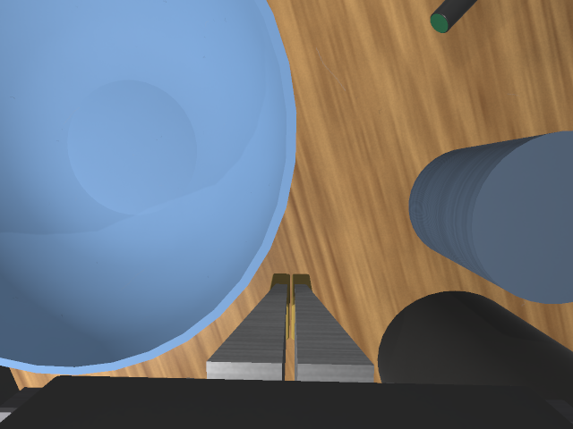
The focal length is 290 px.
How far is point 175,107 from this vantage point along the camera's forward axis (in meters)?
0.143

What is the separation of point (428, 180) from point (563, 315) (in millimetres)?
107

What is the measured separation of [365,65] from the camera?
0.462 feet

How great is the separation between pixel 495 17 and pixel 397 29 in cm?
4.5

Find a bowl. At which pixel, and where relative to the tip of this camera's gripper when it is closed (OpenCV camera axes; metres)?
[134,172], offset (-0.079, -0.054, 0.017)

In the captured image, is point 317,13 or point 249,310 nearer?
point 317,13

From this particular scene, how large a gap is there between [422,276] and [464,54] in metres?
0.110

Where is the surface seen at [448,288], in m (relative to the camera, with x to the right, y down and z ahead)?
(0.085, 0.039, 0.153)

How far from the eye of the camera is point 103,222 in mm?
151

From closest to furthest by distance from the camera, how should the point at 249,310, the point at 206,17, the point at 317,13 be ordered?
the point at 206,17
the point at 317,13
the point at 249,310

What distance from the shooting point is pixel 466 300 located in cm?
14.1

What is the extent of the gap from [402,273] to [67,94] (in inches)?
7.49

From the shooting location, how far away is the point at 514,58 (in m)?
0.138

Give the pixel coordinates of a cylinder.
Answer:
[503, 213]

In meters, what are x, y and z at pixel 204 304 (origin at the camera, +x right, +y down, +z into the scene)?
(-0.031, 0.034, 0.110)

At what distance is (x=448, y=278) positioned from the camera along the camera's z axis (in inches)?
6.00

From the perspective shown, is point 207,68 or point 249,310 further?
point 249,310

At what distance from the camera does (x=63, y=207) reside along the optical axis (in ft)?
0.490

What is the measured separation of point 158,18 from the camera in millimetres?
127
